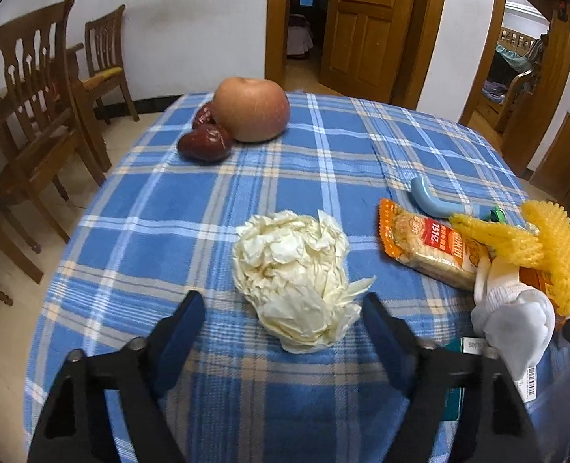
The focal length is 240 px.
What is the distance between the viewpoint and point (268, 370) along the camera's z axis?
0.108 m

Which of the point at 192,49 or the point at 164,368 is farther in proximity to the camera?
the point at 192,49

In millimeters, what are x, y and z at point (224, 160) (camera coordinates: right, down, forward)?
(-55, -64, 208)

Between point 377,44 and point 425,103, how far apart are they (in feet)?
1.844

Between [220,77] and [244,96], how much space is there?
1428 millimetres

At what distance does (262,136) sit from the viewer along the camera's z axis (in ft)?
0.706

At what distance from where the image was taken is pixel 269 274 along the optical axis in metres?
0.101

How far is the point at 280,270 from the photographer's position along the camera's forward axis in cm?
10.0

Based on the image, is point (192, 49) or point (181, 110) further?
point (192, 49)

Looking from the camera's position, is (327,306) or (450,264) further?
(450,264)

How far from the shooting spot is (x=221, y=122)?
0.202 metres

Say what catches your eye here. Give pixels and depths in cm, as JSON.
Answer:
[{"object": "plaid worktop", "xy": [295, 158], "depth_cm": 21.3}, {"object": "crumpled paper wad", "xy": [299, 277], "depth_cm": 9.9}]

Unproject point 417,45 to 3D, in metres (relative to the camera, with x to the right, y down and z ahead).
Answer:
(0.780, -1.093, 0.949)

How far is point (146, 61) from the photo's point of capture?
3.697 feet

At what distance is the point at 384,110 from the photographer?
0.307 metres

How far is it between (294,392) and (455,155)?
319 mm

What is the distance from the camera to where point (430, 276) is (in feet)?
0.466

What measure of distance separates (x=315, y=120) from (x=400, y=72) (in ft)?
4.991
